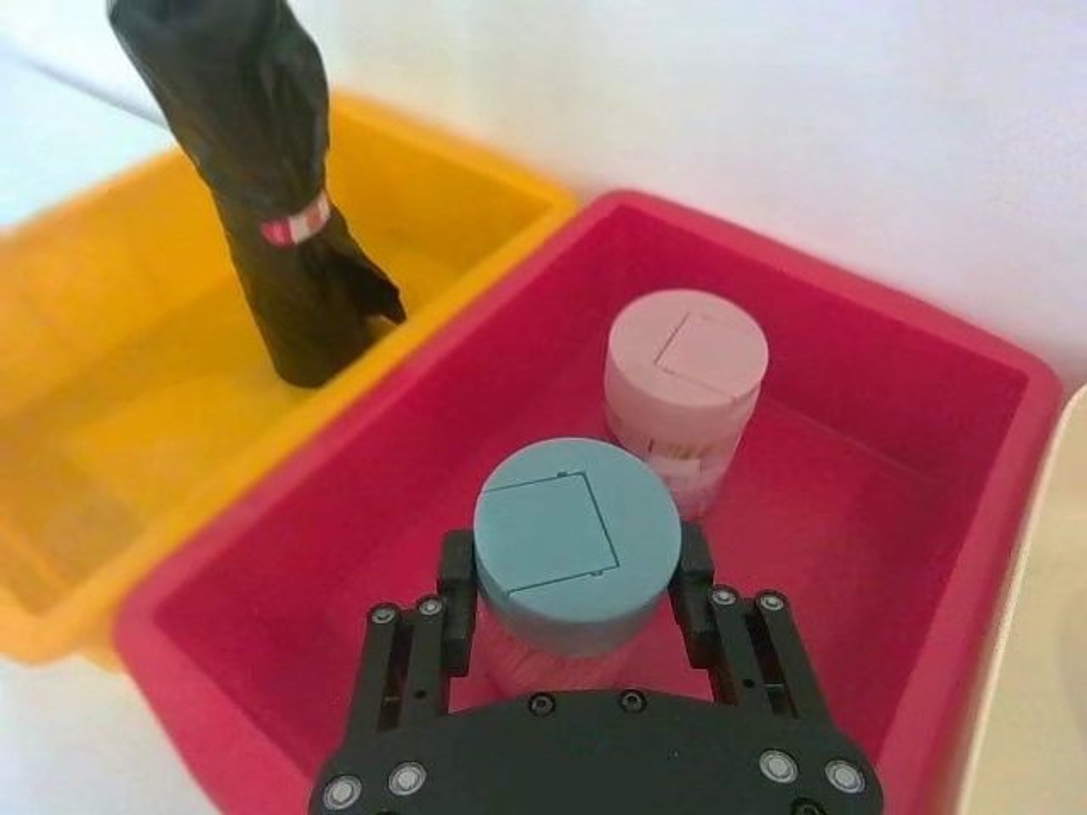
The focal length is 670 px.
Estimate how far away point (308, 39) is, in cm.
19.6
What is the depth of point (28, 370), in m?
0.290
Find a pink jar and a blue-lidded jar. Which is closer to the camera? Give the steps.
Pink jar: at (683, 396), depth ≈ 19.4 cm
Blue-lidded jar: at (556, 547), depth ≈ 15.8 cm
Depths: 15.8 < 19.4
Closer to the camera: blue-lidded jar
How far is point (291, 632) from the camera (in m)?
0.222
